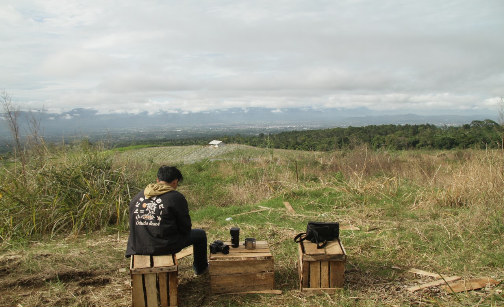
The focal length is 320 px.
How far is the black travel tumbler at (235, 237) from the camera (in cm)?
375.8
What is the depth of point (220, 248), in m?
3.572
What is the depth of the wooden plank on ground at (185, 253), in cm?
451.2
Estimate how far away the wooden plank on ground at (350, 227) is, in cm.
548.8
